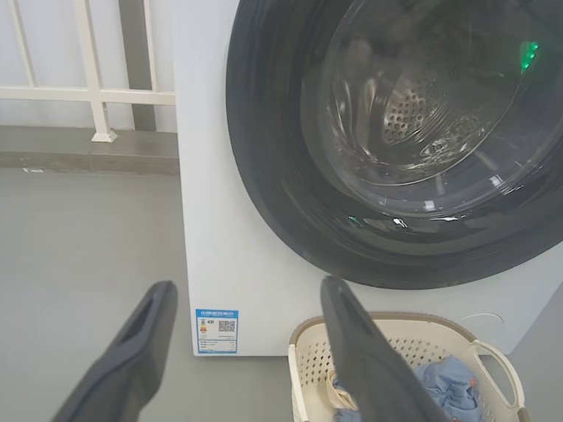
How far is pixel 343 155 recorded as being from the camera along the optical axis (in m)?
0.46

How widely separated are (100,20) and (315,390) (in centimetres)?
106.3

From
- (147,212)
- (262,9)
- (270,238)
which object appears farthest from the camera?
(147,212)

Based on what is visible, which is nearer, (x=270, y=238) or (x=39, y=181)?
(x=270, y=238)

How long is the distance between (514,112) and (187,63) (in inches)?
15.52

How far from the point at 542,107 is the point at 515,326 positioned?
1.283 ft

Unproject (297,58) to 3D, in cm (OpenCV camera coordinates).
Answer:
(1.5, -14.9, 36.5)

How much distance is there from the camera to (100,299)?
0.71m

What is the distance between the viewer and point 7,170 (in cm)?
113.5

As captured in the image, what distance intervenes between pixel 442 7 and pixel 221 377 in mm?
591

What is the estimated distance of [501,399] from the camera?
1.593 feet

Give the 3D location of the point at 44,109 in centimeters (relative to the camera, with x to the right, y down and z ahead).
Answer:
(-78.1, -33.4, 116.0)

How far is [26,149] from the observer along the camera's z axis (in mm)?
1113

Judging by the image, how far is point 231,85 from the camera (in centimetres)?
35.2

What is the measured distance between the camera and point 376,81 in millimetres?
437

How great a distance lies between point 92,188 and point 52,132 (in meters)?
0.31

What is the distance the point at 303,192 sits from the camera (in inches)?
16.94

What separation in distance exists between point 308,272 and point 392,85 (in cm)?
26.3

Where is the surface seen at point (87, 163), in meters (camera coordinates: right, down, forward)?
(-0.623, -0.151, 1.142)

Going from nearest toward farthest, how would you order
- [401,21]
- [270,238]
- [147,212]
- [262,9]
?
[262,9]
[401,21]
[270,238]
[147,212]

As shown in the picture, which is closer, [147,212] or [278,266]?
[278,266]

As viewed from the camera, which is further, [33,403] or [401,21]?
[33,403]

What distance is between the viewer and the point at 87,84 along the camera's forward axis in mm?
1078
